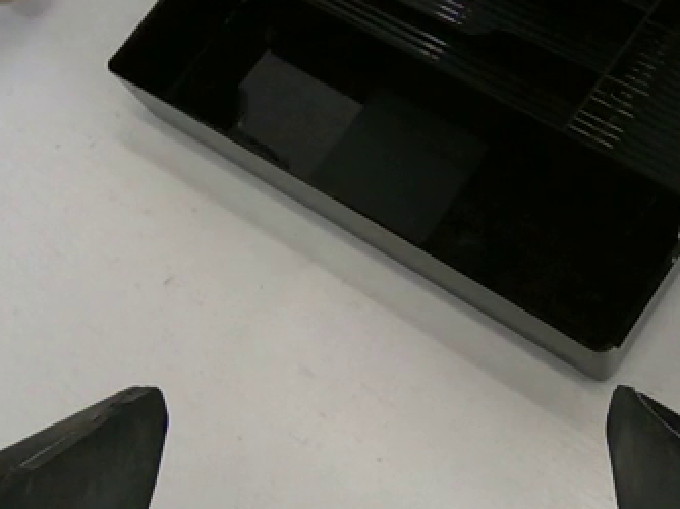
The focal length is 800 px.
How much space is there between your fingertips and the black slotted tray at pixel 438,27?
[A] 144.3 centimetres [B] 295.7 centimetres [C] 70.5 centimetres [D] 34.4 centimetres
D
